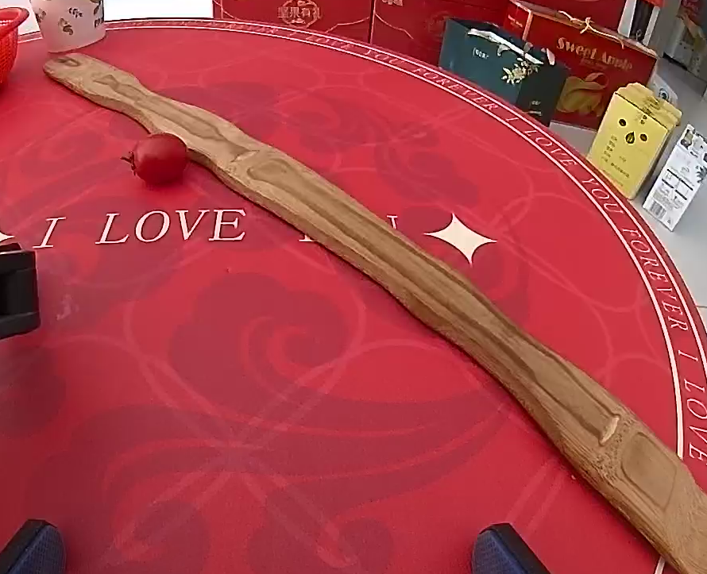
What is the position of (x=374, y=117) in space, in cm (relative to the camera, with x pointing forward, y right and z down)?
(25.0, 1.4, -9.0)

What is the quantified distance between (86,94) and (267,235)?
0.167m

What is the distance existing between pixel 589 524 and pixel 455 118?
0.719 feet

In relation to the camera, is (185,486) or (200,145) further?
(200,145)

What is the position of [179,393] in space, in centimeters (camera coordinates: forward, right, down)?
(12.5, -4.7, 2.8)

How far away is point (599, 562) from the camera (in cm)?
10.8

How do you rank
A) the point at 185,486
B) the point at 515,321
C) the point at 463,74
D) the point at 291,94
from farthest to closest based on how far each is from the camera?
the point at 463,74
the point at 291,94
the point at 515,321
the point at 185,486

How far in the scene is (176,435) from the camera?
11.6 cm

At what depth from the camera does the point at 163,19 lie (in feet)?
1.193

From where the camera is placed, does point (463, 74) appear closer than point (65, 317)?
No

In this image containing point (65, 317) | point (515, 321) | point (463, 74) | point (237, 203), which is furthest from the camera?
point (463, 74)

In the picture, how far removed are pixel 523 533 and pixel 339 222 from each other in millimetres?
114

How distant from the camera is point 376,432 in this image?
0.413ft

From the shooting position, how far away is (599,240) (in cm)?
20.8

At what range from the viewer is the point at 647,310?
0.182m

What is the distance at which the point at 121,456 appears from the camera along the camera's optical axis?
4.29 inches

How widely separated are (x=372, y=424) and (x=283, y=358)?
1.24 inches

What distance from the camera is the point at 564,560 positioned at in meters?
0.107

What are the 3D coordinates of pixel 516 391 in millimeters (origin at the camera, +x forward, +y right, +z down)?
(136, 48, 28)

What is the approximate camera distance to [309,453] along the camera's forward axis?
118 mm

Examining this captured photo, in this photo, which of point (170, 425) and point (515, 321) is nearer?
point (170, 425)

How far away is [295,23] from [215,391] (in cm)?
129.9

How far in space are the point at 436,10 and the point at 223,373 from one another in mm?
1338
